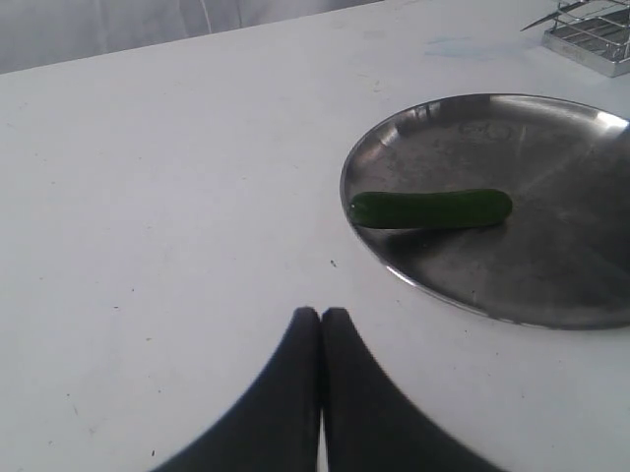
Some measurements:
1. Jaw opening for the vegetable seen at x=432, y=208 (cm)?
2.5
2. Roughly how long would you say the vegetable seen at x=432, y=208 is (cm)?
11.1
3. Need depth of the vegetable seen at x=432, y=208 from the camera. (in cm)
31.7
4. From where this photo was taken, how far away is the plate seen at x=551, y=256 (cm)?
30.2
